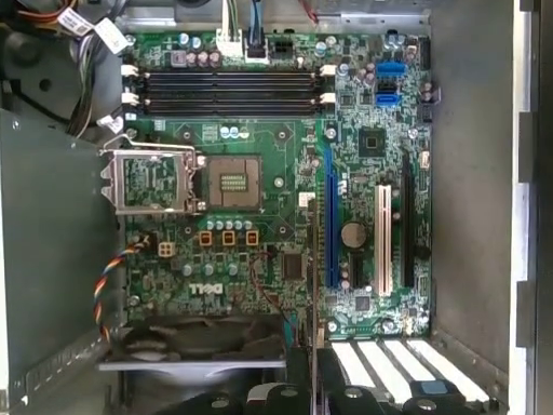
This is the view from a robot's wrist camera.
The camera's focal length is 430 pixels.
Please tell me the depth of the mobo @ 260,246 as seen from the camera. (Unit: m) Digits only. 0.342
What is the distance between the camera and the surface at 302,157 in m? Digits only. 0.343
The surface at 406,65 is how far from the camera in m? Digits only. 0.343
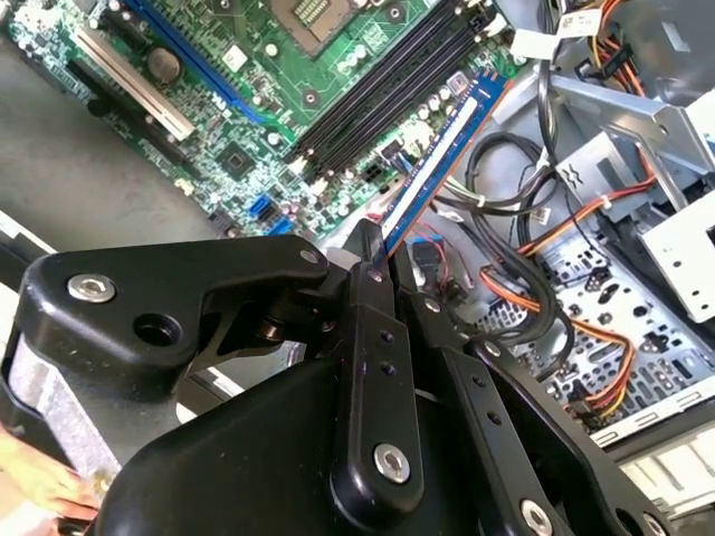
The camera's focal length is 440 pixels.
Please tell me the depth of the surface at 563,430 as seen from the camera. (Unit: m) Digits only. 0.092
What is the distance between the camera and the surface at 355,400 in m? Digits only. 0.074
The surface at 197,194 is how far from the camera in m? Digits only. 0.335
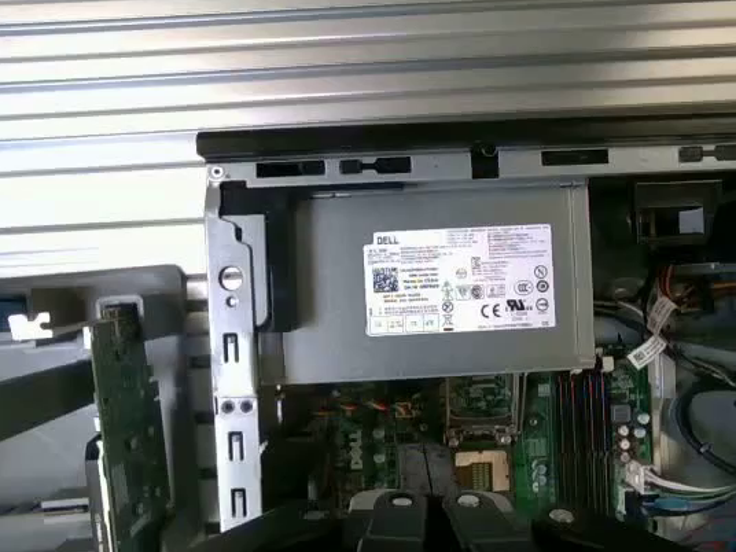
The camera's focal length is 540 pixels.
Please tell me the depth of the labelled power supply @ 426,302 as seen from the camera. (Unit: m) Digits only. 0.222
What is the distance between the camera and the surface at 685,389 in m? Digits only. 0.365
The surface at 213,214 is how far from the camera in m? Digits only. 0.210
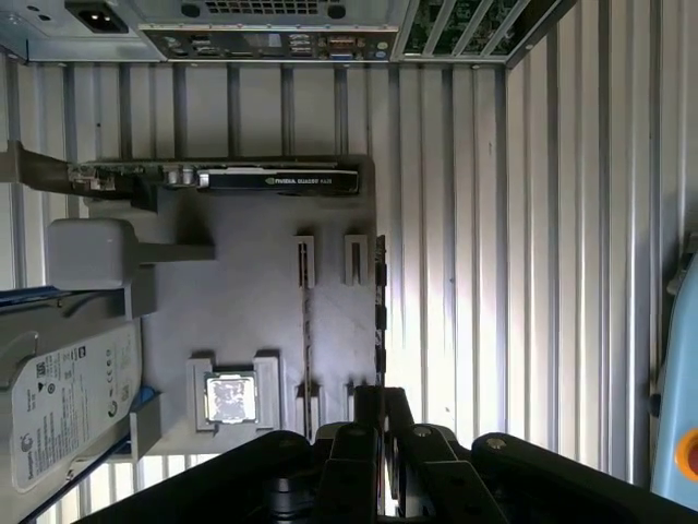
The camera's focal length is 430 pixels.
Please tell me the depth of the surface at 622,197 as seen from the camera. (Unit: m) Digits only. 0.326
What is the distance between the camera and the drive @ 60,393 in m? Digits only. 0.222
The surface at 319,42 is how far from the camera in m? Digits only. 0.273
